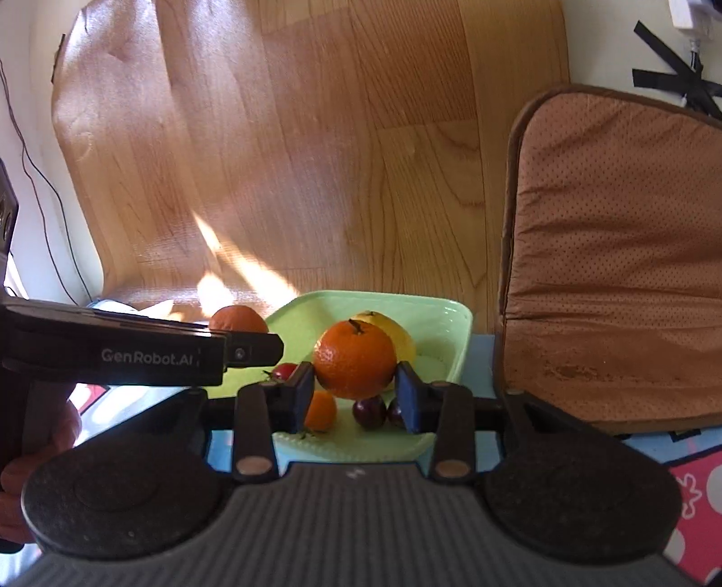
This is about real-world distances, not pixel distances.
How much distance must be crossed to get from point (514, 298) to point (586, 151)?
0.156m

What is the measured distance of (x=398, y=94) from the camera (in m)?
0.244

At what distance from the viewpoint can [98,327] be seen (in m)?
0.079

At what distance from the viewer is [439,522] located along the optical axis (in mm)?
43

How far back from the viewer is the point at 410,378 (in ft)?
0.366

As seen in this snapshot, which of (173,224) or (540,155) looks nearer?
(540,155)

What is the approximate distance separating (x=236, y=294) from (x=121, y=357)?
1.177ft

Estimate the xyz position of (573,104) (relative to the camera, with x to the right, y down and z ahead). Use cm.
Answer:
(17.9, -15.1, 19.8)

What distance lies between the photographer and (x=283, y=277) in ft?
1.309

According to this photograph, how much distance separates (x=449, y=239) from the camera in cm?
31.6

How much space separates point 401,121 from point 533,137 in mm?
112

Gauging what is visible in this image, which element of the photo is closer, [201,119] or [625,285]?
[625,285]

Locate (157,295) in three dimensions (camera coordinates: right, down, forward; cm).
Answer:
(-32.1, 0.7, 48.5)

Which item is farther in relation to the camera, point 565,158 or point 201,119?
point 201,119

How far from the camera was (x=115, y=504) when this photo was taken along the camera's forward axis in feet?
0.124

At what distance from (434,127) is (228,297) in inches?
13.11

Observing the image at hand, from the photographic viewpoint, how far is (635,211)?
21.5 cm

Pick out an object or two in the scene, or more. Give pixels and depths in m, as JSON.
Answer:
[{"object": "brown cushion", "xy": [623, 253], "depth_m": 0.241}, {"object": "bowl", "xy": [406, 299], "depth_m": 0.288}]
